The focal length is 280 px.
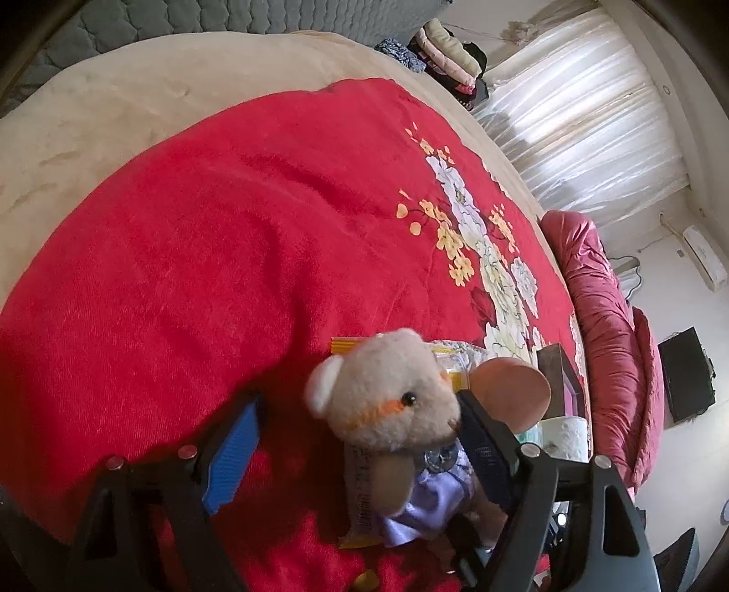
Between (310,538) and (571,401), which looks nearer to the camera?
(310,538)

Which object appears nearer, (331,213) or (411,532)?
(411,532)

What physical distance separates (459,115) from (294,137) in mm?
1070

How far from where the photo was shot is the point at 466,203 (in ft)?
1.262

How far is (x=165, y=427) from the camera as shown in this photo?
76mm

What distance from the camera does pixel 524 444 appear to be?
7.2cm

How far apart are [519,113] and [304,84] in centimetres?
272.1

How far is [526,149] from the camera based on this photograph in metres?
2.012

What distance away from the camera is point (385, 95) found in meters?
0.351

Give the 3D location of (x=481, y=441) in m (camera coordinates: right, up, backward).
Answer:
(0.041, -0.042, -0.083)

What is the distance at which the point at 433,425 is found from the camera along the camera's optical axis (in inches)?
3.57

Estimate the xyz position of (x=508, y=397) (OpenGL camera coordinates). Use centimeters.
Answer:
(7.2, -3.9, -11.9)

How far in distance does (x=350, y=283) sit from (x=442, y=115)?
73.7 cm

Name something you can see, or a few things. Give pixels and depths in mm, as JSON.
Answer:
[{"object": "purple dress", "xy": [438, 502], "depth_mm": 89}, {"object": "yellow packet", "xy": [360, 533], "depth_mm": 105}, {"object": "red blanket", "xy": [205, 237], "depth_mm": 107}]

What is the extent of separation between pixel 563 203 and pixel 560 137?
2.545 feet

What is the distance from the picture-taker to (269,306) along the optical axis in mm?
121

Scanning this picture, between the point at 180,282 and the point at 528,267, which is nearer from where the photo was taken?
the point at 180,282

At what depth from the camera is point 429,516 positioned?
8.8 centimetres
